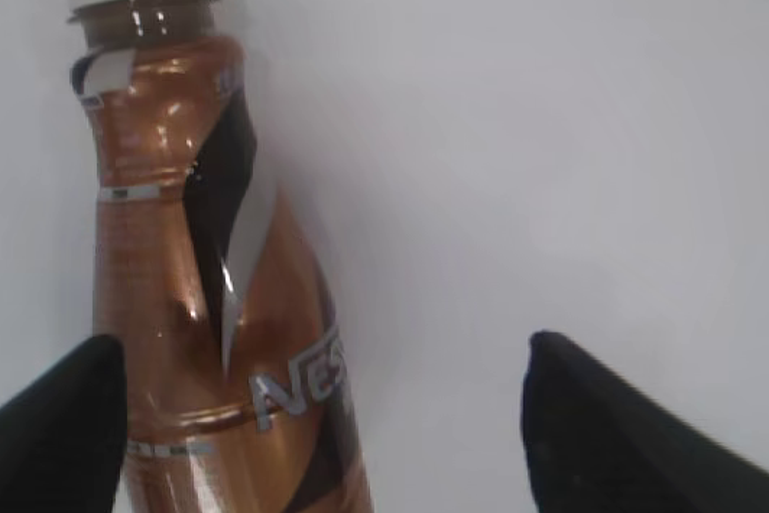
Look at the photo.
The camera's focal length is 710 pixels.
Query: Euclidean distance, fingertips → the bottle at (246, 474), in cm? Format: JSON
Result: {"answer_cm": 4.3}
